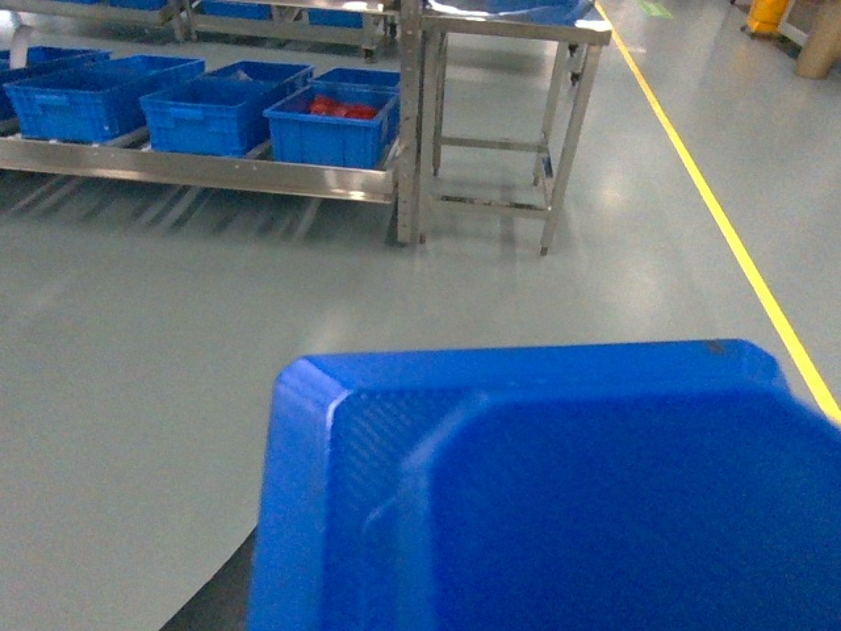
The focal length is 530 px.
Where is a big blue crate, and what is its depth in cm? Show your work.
Position in the image: (331, 141)
Endpoints: (269, 119), (389, 130)
Size in the image = √((389 − 269)² + (130 − 119)²) = 121 px
True size ≈ 38.0 cm
Distance = focal length × true size / size in the image = 530 × 38.0 / 121 = 166.4 cm
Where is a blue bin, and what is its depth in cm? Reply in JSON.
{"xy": [623, 487], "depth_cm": 6.1}
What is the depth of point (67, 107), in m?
1.702
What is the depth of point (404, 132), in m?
1.718
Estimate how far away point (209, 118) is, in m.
1.681
